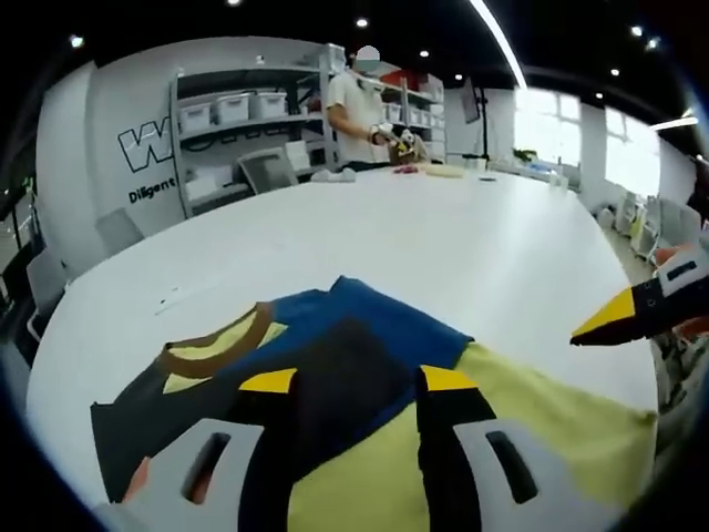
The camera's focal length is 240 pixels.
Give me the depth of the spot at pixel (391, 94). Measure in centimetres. 291.8 cm
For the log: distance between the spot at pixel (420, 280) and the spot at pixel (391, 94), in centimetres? 378.2 cm
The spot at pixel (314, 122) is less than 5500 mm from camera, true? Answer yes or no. yes
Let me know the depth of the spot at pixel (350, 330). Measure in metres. 0.198 m
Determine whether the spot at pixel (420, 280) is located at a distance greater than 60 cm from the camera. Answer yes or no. no
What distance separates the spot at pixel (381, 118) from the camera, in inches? 51.9 in
